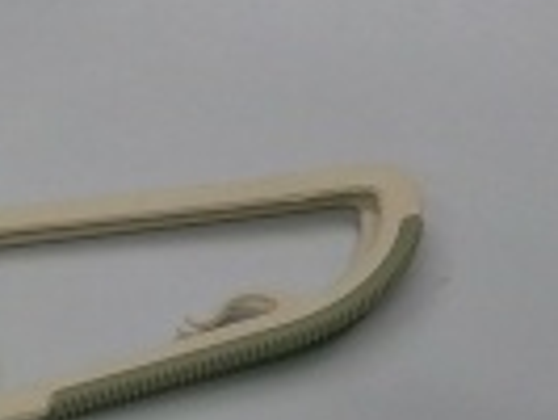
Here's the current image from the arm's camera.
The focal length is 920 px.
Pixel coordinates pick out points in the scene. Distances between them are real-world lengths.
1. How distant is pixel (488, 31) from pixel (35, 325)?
Estimated: 22.4 centimeters.
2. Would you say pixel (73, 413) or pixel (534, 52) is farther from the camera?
Farther: pixel (534, 52)
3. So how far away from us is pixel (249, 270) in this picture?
27.7 centimeters, roughly.
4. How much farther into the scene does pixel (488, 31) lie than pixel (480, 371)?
I'd say 14.0 centimeters.
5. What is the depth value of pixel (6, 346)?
Maybe 25.4 centimeters.
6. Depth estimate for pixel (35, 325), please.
Looks like 26.0 centimeters.
